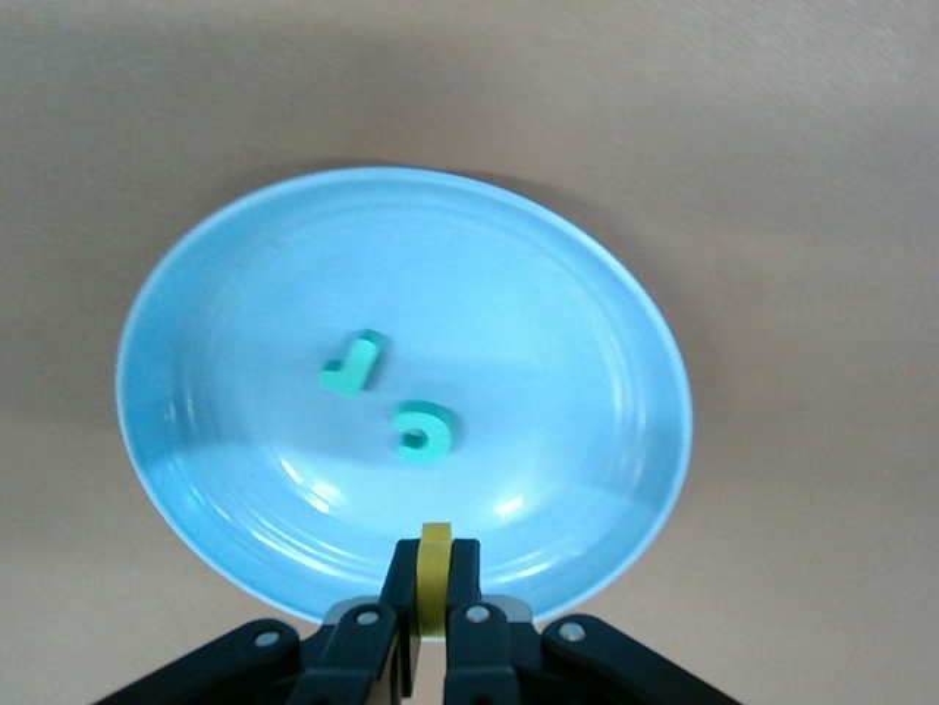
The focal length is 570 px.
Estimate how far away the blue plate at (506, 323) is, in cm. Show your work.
True size ~ 18.9 cm
Opposite edges: (118, 395), (688, 392)
Apparent size = sqrt((688 - 118)**2 + (395 - 392)**2) = 570 px
Depth = focal length * true size / apparent size = 570 * 18.9 / 570 = 18.9 cm
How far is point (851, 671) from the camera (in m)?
0.294
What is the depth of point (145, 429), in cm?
20.1
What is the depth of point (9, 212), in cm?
18.7
